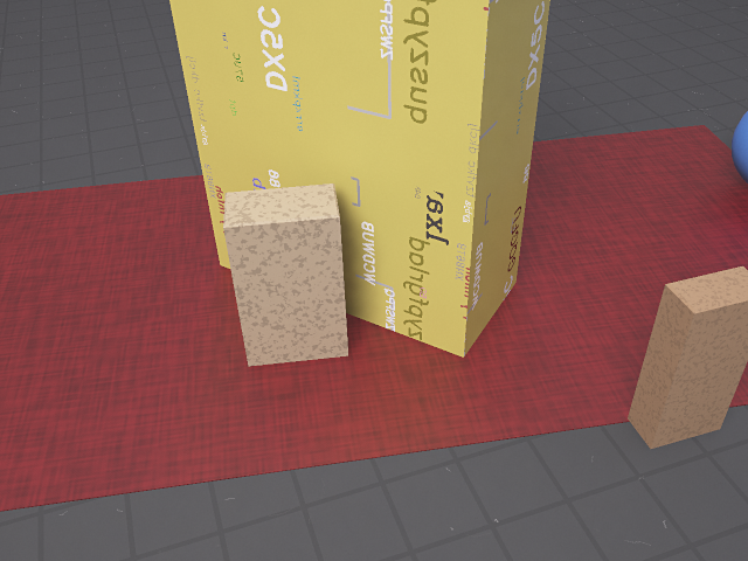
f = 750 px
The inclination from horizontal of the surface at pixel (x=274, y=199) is 0 degrees.
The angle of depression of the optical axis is 39 degrees.
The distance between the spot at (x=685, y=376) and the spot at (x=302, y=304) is 149 mm.
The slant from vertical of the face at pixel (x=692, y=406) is 0 degrees.
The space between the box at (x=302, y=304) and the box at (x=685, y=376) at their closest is 119 mm.
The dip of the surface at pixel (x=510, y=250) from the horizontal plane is 90 degrees.
